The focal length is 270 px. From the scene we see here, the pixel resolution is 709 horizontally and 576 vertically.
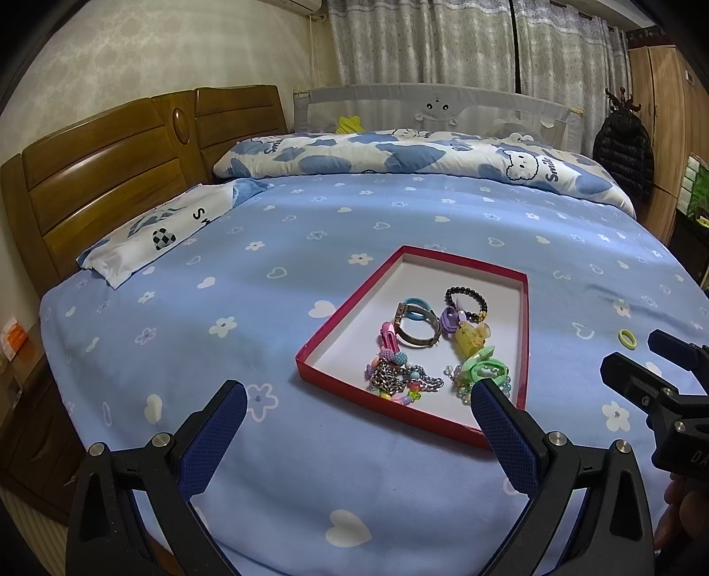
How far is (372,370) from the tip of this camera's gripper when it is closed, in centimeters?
13.8

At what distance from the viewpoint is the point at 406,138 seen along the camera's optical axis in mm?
1129

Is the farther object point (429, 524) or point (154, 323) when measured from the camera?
point (154, 323)

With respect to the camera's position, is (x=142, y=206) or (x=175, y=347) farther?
(x=142, y=206)

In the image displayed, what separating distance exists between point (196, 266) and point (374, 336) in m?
0.43

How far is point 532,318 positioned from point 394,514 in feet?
0.99

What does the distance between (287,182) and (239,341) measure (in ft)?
2.85

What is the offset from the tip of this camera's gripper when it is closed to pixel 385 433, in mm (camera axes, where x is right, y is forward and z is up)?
(23, 84, -77)

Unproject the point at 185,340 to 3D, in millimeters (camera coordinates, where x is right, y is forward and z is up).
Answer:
(-240, 322, -52)

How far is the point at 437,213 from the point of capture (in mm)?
631

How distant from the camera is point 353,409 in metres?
0.24

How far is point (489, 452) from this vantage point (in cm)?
18.4

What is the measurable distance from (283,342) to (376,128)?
1.68 meters

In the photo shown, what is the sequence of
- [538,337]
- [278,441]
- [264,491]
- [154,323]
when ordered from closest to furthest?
[264,491] < [278,441] < [538,337] < [154,323]

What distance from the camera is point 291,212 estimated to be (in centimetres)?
71.4

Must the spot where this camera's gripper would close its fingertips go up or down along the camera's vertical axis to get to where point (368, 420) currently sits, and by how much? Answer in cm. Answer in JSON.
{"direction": "down", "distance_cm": 6.9}

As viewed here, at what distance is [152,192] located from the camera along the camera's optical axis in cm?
82.0

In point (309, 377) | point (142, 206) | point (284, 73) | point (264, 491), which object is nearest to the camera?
point (264, 491)

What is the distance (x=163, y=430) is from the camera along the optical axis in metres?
0.21

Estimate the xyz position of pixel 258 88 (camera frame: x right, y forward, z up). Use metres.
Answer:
(-0.632, 1.241, 1.353)

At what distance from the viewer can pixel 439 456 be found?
0.19 m

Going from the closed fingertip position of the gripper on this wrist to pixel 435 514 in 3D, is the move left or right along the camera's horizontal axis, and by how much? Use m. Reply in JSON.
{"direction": "right", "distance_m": 0.057}

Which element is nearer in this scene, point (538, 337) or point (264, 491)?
point (264, 491)

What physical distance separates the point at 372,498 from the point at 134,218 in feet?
3.87

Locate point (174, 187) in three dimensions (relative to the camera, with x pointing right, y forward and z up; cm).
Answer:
(-80.9, 91.9, 50.7)

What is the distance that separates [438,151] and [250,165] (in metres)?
0.84

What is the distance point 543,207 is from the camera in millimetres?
688
